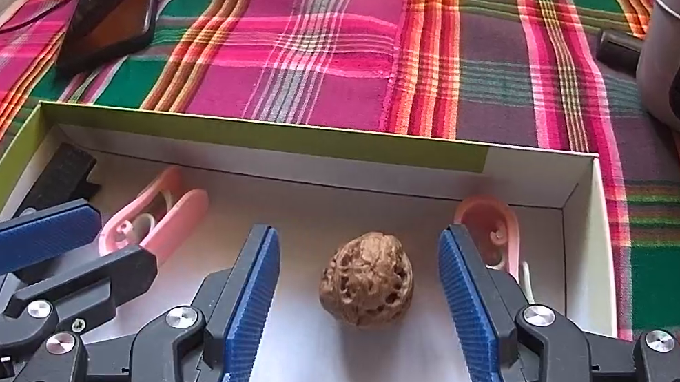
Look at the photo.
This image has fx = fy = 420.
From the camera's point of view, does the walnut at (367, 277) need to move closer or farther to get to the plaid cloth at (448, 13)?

farther

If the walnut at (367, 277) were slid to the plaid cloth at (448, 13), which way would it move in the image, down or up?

up

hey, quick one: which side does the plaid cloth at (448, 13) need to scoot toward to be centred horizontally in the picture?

left

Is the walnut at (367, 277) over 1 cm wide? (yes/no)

Yes

